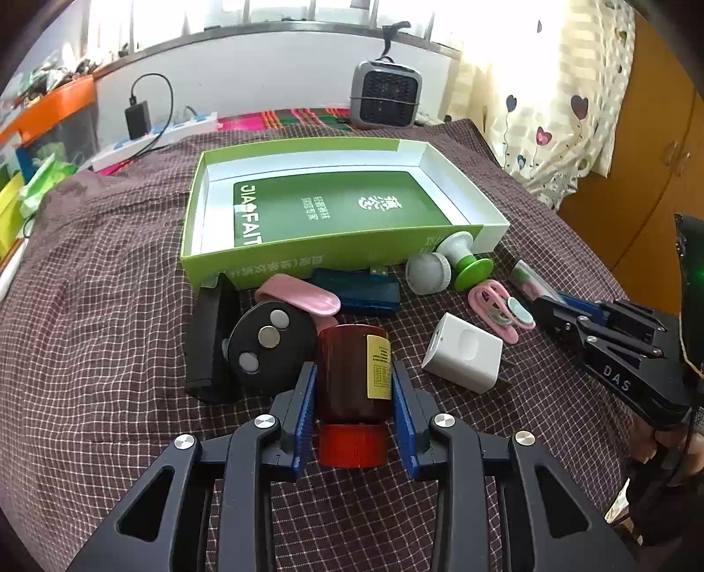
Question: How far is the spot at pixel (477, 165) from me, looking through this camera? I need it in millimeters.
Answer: 358 millimeters

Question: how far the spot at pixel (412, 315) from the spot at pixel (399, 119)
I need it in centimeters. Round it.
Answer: 39 centimeters

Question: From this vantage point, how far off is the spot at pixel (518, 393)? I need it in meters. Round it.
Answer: 0.14 meters

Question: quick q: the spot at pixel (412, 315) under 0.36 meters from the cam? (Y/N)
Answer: Y

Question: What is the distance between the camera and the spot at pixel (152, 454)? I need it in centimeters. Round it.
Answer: 9 centimeters

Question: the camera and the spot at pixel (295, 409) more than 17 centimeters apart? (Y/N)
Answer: N

